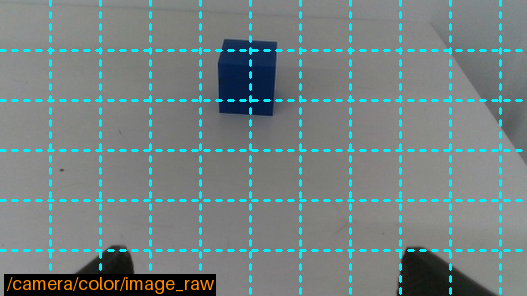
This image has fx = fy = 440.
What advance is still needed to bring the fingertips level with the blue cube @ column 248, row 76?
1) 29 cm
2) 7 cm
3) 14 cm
1)

